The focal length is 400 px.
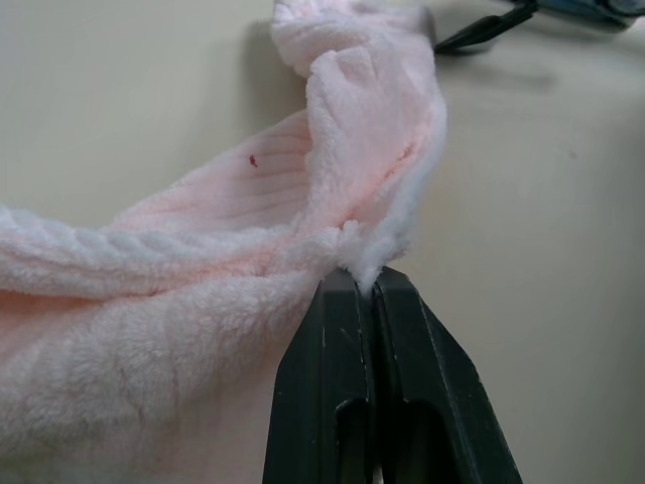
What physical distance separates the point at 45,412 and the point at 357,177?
0.100 metres

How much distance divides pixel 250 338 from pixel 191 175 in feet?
0.363

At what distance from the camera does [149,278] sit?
3.98 inches

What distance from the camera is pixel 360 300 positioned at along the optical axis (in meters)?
0.077

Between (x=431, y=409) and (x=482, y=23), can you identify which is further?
(x=482, y=23)

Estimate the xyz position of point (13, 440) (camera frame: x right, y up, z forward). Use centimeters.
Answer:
(-7.1, -4.5, 8.9)

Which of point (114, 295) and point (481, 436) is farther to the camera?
point (114, 295)

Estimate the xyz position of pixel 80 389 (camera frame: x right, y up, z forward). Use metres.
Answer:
(-0.056, -0.034, 0.090)

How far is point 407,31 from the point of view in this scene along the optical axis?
28.2 centimetres

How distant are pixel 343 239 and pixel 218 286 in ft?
0.108

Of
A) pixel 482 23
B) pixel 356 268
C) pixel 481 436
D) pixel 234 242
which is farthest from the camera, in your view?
pixel 482 23

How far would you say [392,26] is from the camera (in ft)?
0.923

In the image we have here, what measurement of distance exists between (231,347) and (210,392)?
0.040 feet

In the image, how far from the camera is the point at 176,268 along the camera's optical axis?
0.335 feet

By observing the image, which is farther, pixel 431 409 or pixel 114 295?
pixel 114 295

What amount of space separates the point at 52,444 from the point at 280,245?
0.072 metres

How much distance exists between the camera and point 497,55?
0.308 metres

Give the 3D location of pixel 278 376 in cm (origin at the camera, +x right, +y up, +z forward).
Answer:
(-0.7, -2.1, 6.3)

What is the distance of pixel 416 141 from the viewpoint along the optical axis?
0.149m

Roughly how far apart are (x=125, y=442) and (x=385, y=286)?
0.236 ft

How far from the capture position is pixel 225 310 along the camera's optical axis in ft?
0.306

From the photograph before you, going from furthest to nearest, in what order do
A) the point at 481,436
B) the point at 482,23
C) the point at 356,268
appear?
the point at 482,23 > the point at 356,268 > the point at 481,436

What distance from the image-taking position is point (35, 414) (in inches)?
3.50
